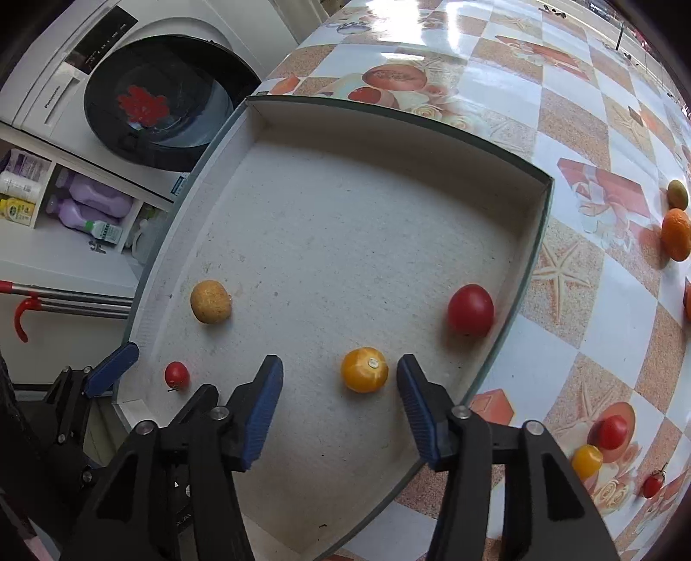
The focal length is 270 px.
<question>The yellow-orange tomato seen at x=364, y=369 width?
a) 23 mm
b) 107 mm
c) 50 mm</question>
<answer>a</answer>
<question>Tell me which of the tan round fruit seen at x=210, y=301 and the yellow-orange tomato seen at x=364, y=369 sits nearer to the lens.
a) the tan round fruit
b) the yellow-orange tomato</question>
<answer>b</answer>
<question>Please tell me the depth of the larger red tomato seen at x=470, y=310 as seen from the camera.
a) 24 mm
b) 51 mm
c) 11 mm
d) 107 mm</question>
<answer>d</answer>
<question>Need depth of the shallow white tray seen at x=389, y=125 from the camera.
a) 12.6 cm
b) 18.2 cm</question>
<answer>a</answer>
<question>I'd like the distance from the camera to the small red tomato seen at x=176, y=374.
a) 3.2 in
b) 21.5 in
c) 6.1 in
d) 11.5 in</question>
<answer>c</answer>
